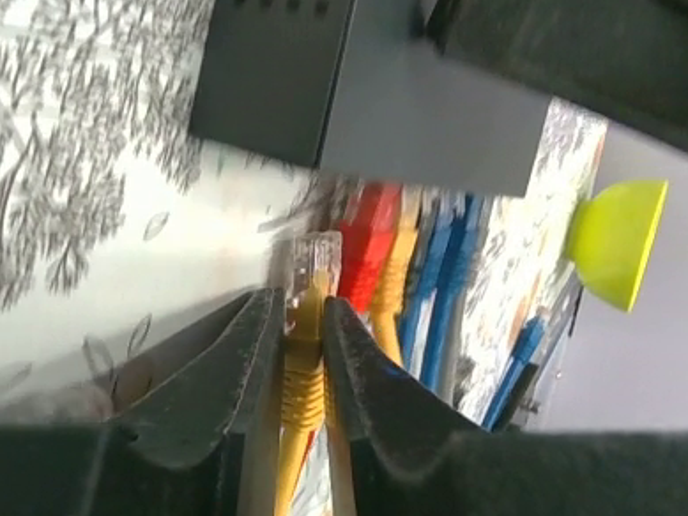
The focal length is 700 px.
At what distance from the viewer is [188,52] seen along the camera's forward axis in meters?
0.107

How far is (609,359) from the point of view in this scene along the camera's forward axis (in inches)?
29.71

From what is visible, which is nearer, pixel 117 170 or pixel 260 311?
pixel 117 170

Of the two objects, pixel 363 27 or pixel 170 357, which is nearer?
pixel 363 27

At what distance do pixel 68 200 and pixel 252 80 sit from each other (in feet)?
0.110

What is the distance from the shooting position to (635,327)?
724 millimetres

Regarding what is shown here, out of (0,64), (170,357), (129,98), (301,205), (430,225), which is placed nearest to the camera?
(0,64)

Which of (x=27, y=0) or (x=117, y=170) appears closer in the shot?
(x=27, y=0)

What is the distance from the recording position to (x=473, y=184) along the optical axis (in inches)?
7.01

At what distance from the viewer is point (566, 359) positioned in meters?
0.778

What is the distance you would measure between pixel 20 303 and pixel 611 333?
2.389 feet

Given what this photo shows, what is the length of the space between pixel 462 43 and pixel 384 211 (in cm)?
4.9

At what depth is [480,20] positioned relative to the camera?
0.115 meters

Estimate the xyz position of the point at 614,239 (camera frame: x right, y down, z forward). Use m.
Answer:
(0.210, -0.015, 0.550)

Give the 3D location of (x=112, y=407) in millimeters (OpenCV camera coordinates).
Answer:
(-39, 25, 115)

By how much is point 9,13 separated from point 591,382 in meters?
0.780

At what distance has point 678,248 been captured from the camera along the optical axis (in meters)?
0.668

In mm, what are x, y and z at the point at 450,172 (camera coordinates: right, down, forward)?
(24, -20, 159)

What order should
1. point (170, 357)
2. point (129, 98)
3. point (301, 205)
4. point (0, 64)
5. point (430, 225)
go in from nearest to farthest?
point (0, 64) → point (129, 98) → point (170, 357) → point (301, 205) → point (430, 225)

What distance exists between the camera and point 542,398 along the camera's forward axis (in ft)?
2.348

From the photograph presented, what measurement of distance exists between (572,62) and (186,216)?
7.2cm

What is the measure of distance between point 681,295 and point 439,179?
0.615 m

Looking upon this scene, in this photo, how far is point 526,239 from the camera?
410 mm
